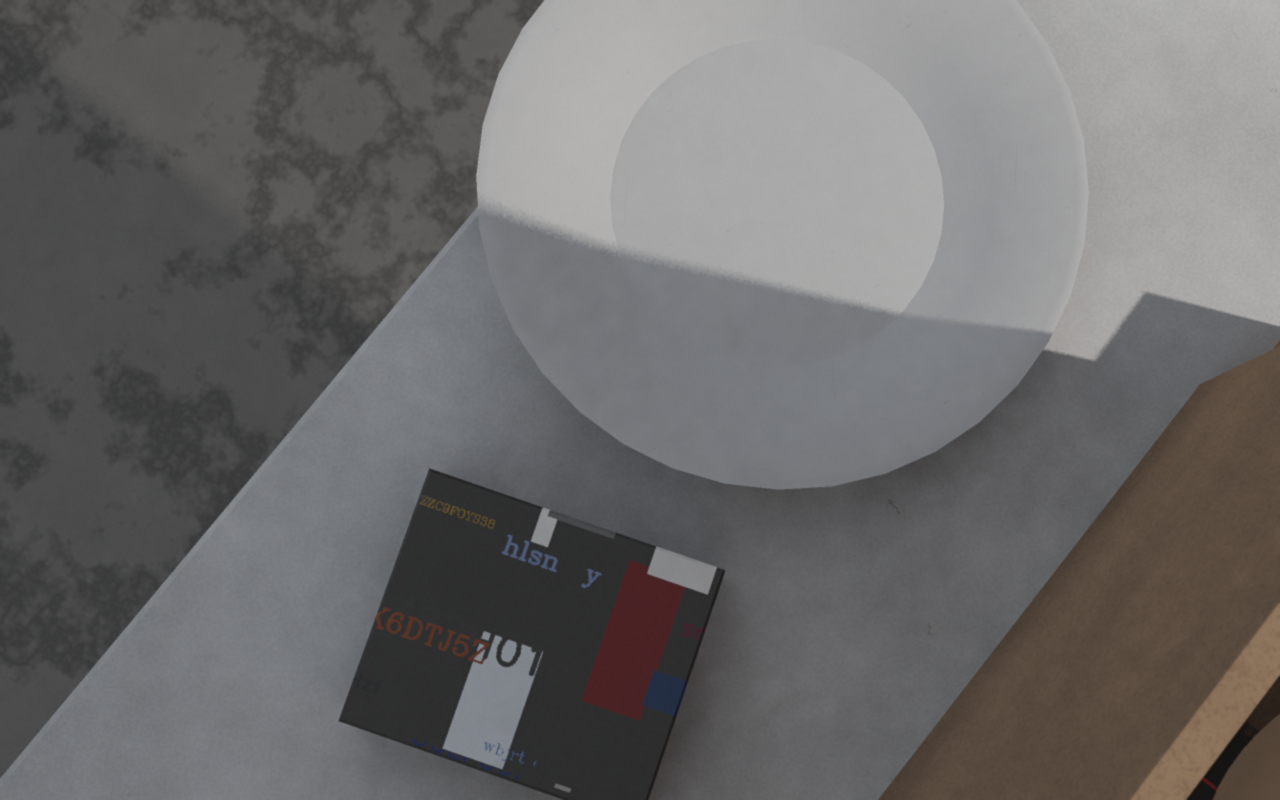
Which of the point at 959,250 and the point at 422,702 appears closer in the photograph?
the point at 422,702

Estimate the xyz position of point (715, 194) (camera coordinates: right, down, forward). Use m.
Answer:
(0.021, -0.058, 0.555)

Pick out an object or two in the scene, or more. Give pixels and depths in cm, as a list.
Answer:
- box (532, 644): 51.3 cm

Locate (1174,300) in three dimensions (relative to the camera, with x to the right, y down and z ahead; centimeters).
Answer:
(15.3, -2.8, 55.7)

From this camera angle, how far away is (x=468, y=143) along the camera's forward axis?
4.351 ft

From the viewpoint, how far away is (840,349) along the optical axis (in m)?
0.549

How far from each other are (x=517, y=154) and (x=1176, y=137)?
190 millimetres

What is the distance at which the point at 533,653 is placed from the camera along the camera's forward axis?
1.682ft

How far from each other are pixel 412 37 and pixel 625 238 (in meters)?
0.823

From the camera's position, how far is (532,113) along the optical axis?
0.543 metres

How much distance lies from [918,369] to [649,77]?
0.113 meters

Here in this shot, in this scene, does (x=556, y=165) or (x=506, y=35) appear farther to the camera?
(x=506, y=35)

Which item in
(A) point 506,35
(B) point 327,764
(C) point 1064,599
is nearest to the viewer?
(C) point 1064,599

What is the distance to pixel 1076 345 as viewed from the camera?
55.4cm

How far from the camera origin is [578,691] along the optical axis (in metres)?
0.511

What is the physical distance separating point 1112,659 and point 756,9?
235 mm

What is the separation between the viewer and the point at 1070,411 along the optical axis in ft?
1.810

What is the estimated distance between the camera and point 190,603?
54.1 centimetres
